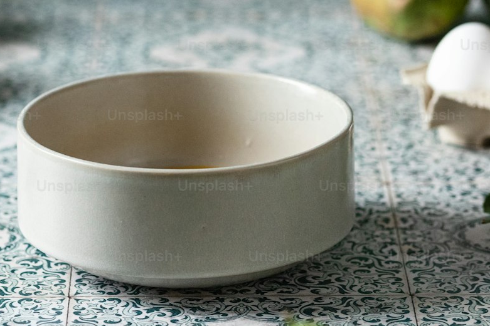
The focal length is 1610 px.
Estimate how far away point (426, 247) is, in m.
0.73
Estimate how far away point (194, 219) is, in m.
0.64
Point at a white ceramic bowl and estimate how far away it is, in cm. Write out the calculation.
Pixel: (159, 191)
Edges: (18, 177), (351, 172)
Apparent size = sqrt((351 - 18)**2 + (177 - 172)**2) = 333 px
Real size ~ 13.7 cm
Distance from the camera = focal length * real size / apparent size = 1610 * 13.7 / 333 = 66.2 cm
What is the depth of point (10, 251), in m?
0.73
